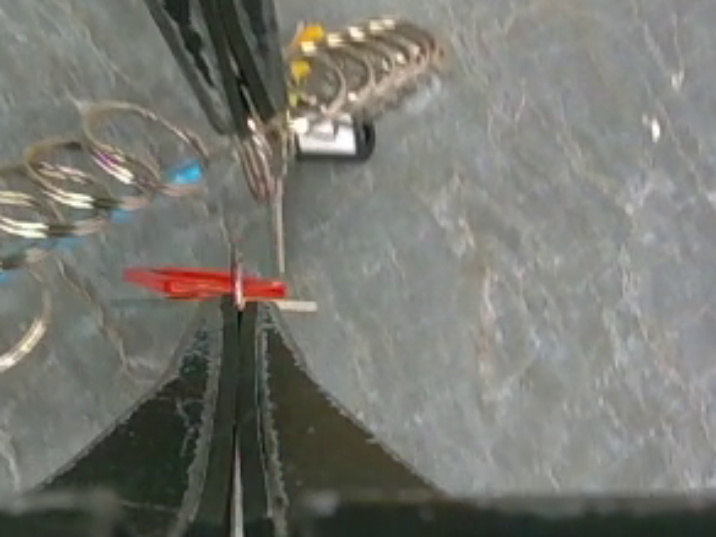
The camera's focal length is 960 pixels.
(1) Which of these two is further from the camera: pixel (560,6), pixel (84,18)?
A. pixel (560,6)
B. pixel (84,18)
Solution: A. pixel (560,6)
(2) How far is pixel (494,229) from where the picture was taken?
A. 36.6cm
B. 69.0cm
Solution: A. 36.6cm
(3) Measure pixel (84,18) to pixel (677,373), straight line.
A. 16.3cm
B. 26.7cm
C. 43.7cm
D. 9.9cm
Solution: B. 26.7cm
